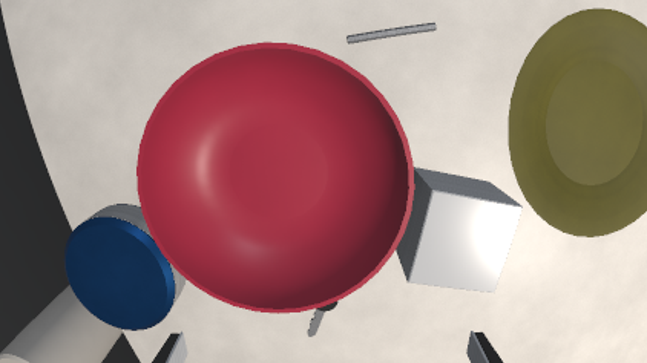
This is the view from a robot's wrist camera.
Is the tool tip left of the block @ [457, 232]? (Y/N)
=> Y
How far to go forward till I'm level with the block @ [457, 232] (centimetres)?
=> 7.6 centimetres
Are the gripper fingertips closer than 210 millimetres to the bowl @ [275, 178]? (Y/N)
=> Y
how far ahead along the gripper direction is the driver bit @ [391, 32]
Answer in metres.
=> 0.127 metres
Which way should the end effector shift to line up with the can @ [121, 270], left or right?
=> Left
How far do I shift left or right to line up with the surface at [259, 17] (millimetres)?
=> Left by 40 millimetres
